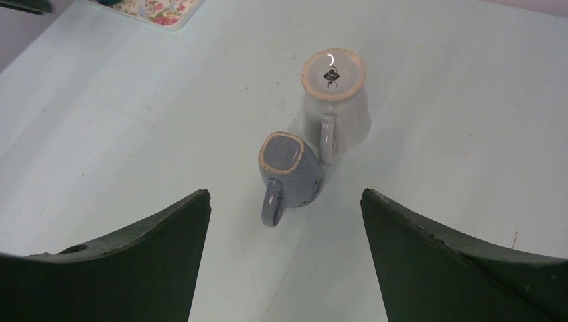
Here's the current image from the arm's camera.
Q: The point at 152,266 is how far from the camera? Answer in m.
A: 0.09
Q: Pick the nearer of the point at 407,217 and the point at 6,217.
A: point at 407,217
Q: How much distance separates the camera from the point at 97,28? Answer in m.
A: 0.55
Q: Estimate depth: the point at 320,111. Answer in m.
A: 0.31
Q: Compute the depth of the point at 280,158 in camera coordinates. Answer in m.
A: 0.27
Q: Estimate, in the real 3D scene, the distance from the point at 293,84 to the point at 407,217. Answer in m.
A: 0.34
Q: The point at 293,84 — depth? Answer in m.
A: 0.41
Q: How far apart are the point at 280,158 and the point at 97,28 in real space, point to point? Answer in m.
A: 0.52
